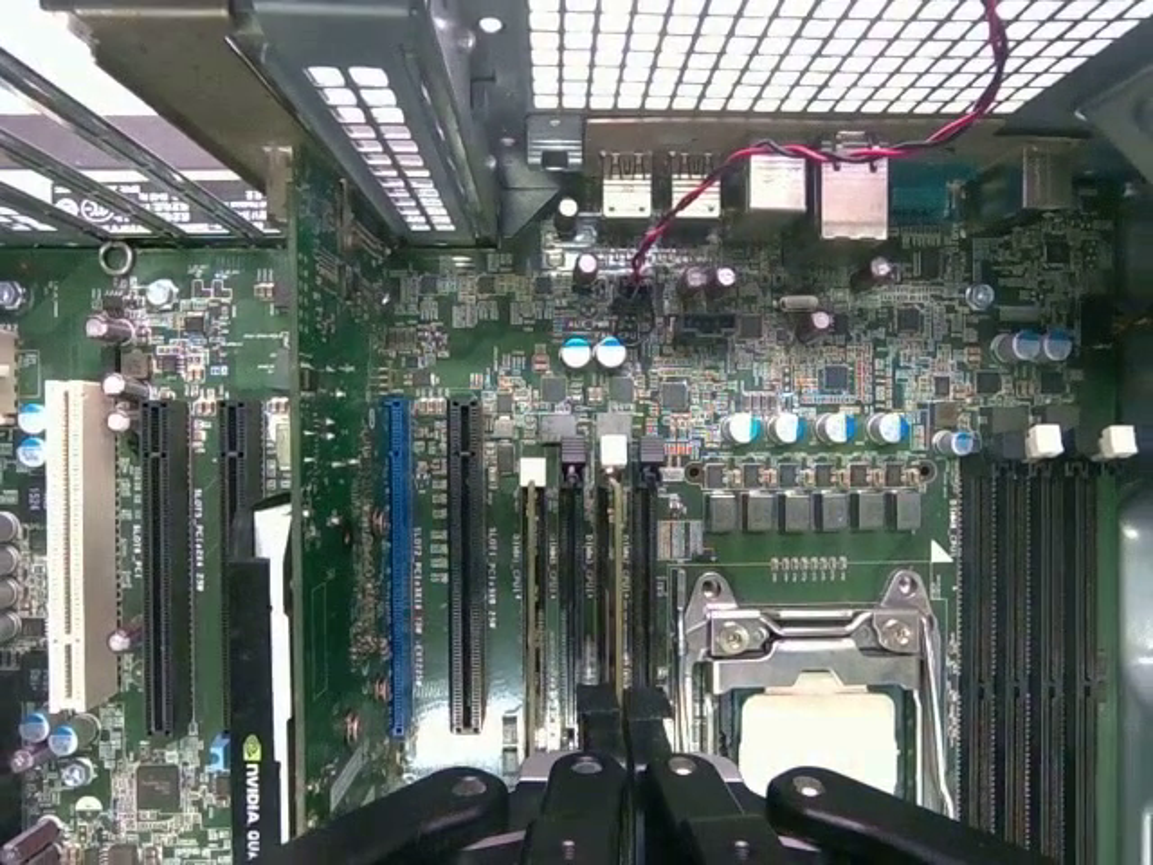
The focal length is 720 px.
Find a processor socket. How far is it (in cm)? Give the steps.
Position in the image: (820, 712)
Edge pixels: (679, 695), (942, 692)
Span in pixels = sqrt((942 - 679)^2 + (695 - 692)^2) = 263 px
Physical span: about 7.3 cm
Distance from the camera = focal length * physical span / span in pixels = 720 * 7.3 / 263 = 20.0 cm
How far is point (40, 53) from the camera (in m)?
0.102
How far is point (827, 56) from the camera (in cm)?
13.8
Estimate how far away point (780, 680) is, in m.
0.195
